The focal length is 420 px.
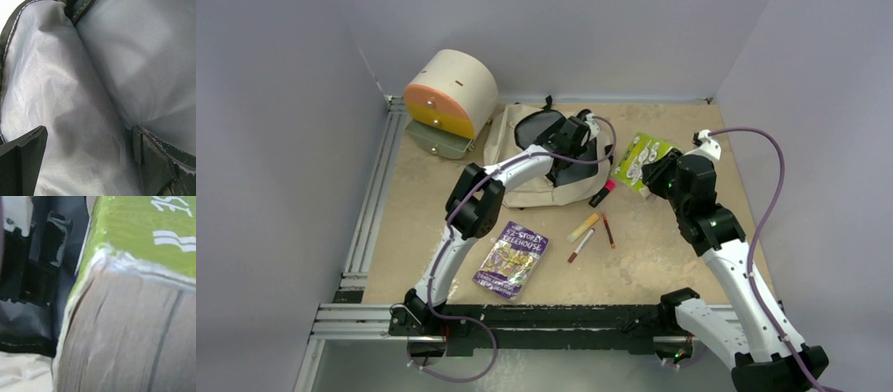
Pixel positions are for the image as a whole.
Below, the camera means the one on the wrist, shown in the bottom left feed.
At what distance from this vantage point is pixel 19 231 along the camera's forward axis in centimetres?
34.4

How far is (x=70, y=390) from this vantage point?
64 mm

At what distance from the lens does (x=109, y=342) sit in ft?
0.205

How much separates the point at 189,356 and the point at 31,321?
402 mm

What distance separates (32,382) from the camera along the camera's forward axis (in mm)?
471

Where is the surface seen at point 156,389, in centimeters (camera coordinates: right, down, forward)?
(0.9, 1.5, 6.3)

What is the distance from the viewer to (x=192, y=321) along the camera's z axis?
0.199 ft

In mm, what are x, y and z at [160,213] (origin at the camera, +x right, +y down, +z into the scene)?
(13, -16, 84)

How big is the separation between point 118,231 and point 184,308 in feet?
0.065

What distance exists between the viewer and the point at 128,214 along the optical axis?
81 millimetres

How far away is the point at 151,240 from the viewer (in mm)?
71

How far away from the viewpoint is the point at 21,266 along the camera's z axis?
0.368m

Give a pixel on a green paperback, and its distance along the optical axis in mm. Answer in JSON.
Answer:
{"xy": [162, 221], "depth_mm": 80}

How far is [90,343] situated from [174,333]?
1.3cm
